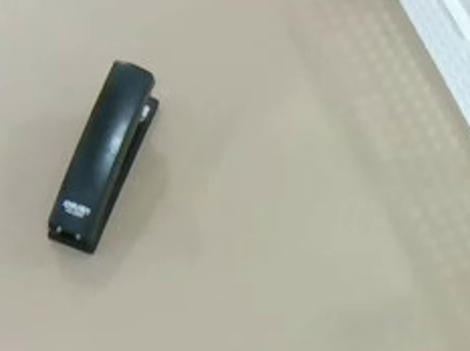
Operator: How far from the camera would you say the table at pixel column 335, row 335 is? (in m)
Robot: approx. 0.490 m
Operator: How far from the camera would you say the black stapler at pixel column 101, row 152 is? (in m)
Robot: approx. 0.431 m
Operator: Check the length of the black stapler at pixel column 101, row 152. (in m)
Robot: approx. 0.120 m
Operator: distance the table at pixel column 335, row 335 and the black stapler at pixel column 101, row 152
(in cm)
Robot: approx. 19.5 cm
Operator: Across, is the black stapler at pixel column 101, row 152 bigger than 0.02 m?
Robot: yes
